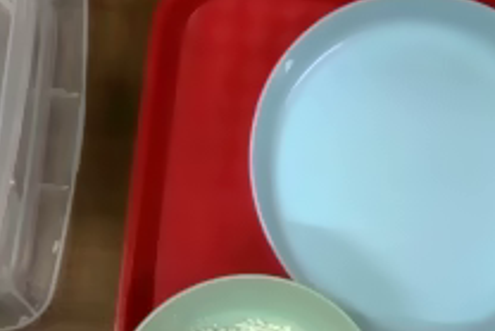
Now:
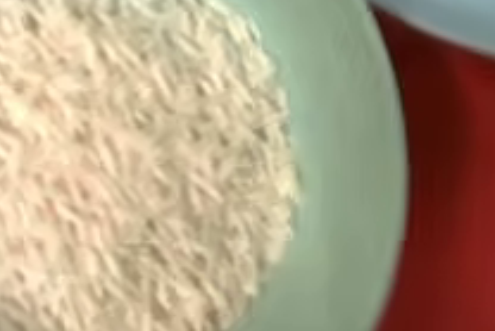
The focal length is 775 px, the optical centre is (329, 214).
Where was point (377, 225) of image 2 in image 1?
out of view
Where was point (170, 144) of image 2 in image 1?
out of view
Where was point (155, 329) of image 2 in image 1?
out of view
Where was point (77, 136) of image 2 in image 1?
out of view
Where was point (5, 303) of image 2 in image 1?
out of view
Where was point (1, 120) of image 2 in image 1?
out of view
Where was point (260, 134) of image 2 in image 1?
out of view
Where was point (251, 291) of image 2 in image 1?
out of view
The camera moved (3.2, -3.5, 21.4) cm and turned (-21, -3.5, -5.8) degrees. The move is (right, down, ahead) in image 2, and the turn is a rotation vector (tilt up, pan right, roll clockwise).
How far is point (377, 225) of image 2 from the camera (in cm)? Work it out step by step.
Match in image 1: out of view, so can't triangulate
Depth by eye ~ 12.7 cm
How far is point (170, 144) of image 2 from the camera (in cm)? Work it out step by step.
Match in image 1: out of view, so can't triangulate
Depth by eye ~ 15.2 cm
